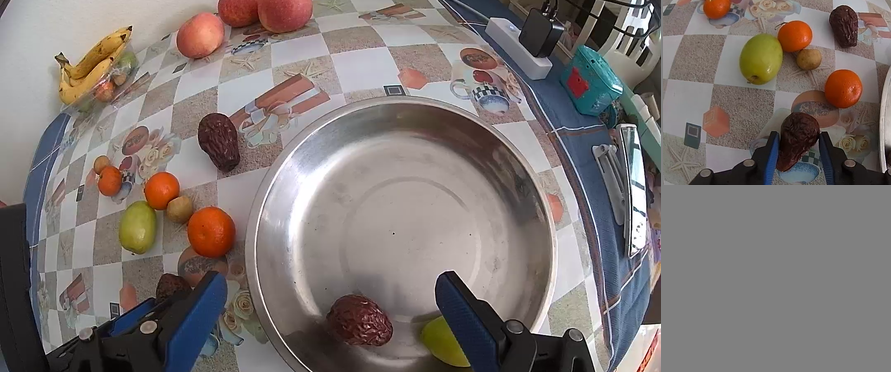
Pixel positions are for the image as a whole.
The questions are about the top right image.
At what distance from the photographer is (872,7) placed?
19.1 centimetres

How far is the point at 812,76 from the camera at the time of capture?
0.16 meters

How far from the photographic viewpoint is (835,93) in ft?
0.43

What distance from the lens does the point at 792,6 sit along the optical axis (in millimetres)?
179

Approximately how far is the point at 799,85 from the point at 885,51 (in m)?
0.16

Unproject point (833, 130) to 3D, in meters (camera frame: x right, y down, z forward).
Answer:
(0.061, 0.042, 0.149)

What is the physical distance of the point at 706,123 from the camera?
0.457 feet

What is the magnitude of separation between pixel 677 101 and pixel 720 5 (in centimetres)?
12.1

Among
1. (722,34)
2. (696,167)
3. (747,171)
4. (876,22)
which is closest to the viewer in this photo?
(747,171)

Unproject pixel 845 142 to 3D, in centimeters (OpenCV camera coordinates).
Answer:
(7.6, 5.7, 14.6)

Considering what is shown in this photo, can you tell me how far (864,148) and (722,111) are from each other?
0.552ft

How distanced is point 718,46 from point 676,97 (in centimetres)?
7.7

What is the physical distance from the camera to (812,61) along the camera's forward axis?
14.3cm

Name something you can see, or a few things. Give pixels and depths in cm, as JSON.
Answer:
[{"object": "wrinkled dark brown fruit", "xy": [798, 138], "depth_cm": 11.4}, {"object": "green mango-like fruit", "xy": [761, 59], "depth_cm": 12.1}]

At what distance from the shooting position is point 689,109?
14.1 centimetres

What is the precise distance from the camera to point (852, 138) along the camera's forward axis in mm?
147

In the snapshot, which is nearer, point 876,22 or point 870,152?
point 870,152

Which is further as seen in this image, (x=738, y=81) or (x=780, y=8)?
(x=780, y=8)
